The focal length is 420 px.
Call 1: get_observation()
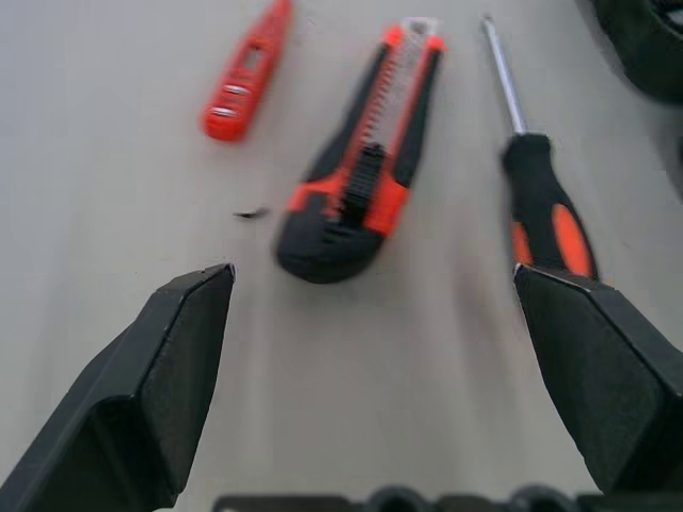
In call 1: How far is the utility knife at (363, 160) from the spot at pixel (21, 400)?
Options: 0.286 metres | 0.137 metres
0.137 metres

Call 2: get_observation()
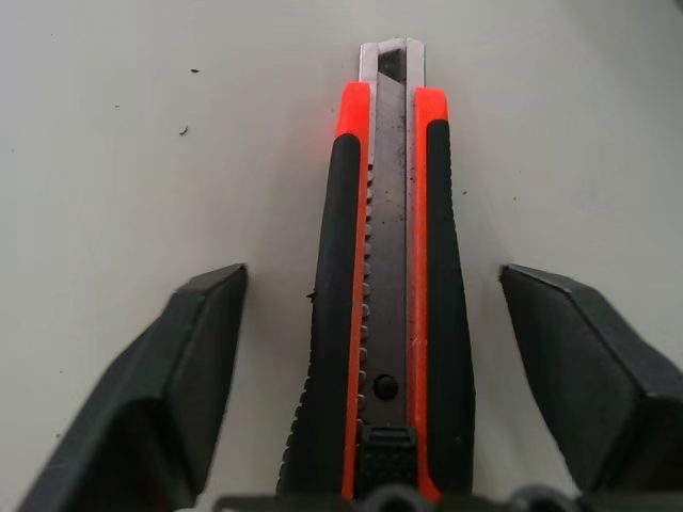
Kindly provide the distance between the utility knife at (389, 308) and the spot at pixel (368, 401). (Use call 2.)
0.020 metres

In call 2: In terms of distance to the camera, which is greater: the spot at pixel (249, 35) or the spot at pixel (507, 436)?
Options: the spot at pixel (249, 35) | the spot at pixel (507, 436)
the spot at pixel (249, 35)

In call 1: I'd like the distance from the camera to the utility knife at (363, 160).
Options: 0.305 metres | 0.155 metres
0.155 metres

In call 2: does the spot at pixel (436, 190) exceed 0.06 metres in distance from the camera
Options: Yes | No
Yes

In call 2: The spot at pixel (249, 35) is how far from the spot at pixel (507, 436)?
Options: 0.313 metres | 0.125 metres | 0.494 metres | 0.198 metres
0.125 metres

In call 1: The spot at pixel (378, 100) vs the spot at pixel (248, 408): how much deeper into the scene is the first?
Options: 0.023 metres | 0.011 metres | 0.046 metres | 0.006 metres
0.046 metres

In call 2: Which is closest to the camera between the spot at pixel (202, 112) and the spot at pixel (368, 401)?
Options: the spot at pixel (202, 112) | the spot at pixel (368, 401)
the spot at pixel (368, 401)

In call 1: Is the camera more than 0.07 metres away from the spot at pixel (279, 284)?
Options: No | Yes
Yes

